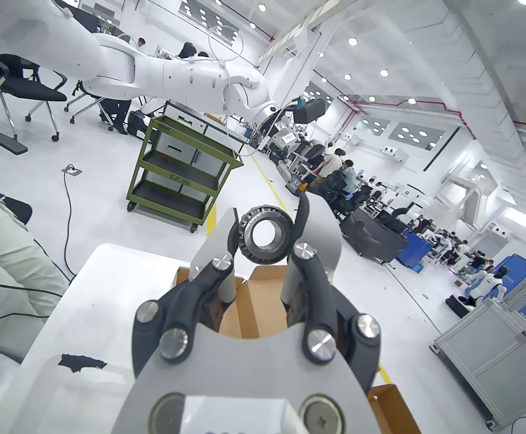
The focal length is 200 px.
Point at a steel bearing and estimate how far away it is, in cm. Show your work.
Location: (271, 253)
Edge pixels: (265, 264), (267, 205)
Span in the image = sqrt((267 - 265)^2 + (264 - 205)^2) = 59 px
Real span ≈ 3.7 cm
Depth = focal length * real span / span in the image = 200 * 3.7 / 59 = 12.5 cm
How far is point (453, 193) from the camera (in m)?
4.89
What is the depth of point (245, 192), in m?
2.97
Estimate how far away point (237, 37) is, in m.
5.50
